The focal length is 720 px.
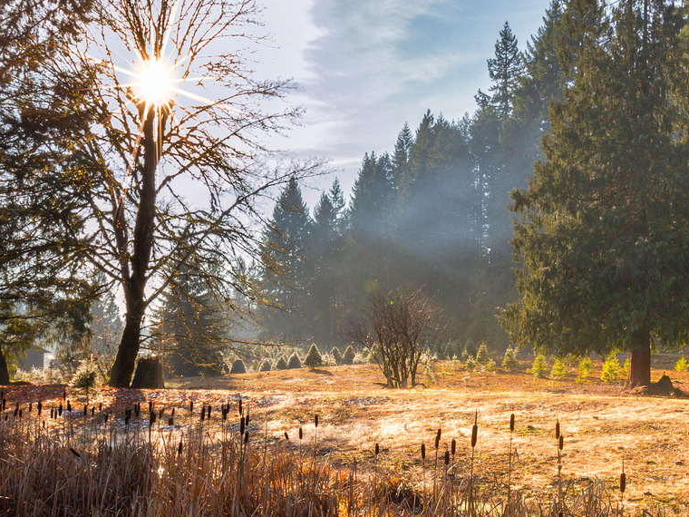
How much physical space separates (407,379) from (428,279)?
33.9 meters

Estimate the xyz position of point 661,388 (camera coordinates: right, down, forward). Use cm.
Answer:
(875, 359, 1828)

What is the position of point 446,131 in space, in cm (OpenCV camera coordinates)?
(897, -1010, 6092)

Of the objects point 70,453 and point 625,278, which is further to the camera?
point 625,278

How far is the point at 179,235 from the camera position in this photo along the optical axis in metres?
18.5

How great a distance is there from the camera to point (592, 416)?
8.94 meters

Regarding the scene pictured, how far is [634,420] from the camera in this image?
27.2ft

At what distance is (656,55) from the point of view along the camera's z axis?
71.0 feet

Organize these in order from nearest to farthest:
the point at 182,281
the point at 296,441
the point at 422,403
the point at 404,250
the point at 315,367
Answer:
the point at 296,441, the point at 422,403, the point at 182,281, the point at 315,367, the point at 404,250

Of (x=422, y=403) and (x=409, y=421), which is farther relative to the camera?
(x=422, y=403)

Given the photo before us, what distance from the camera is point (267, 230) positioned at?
1896cm

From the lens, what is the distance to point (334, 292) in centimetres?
6232

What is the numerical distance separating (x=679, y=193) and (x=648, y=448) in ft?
50.2

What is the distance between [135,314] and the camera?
18.3 m

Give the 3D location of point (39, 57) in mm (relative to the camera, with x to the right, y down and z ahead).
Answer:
(-6768, -4403, 18763)

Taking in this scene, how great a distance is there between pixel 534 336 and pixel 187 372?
1928 centimetres

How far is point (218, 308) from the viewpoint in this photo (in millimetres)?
18987

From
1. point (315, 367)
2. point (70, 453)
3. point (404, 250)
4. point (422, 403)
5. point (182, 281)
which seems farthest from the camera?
point (404, 250)

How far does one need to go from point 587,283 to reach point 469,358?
14.0 meters

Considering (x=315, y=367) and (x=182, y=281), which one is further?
(x=315, y=367)

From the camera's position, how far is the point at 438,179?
5991cm

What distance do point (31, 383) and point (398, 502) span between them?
18.6 metres

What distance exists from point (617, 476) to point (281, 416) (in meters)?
6.64
